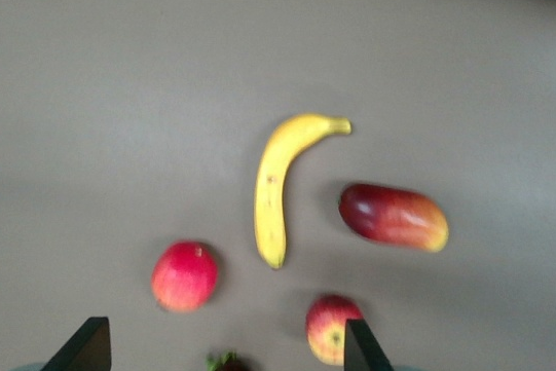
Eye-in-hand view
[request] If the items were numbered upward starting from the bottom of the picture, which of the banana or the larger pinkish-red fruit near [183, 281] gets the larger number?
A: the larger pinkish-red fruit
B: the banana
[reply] B
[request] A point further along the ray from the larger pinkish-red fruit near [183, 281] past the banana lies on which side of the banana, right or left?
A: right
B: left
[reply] A
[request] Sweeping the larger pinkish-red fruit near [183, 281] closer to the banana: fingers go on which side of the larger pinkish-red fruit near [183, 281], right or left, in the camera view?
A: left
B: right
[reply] A
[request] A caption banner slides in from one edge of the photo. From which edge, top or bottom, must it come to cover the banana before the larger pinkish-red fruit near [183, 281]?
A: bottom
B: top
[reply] B
